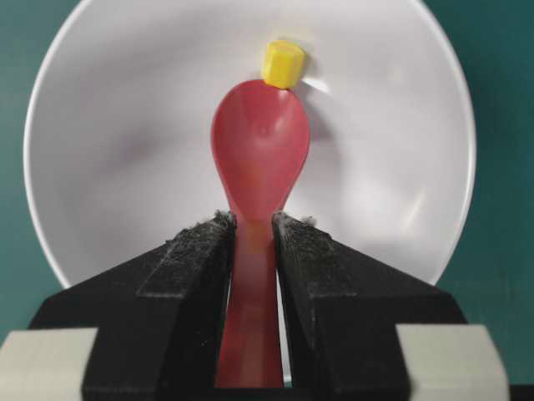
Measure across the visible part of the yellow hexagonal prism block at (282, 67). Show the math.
Real size ~ 2.0 cm
Endpoints: (276, 88), (291, 42)
Size in the image = sqrt((291 - 276)**2 + (88 - 42)**2) = 48 px
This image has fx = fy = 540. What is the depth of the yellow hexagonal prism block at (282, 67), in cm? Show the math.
Depth = focal length * real size / size in the image = 540 * 2.0 / 48 = 22.5 cm
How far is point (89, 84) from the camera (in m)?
0.202
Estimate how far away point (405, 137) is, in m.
0.213
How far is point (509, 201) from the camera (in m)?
0.246
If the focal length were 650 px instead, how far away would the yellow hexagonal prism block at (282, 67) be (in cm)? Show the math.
Depth = focal length * real size / size in the image = 650 * 2.0 / 48 = 27.1 cm
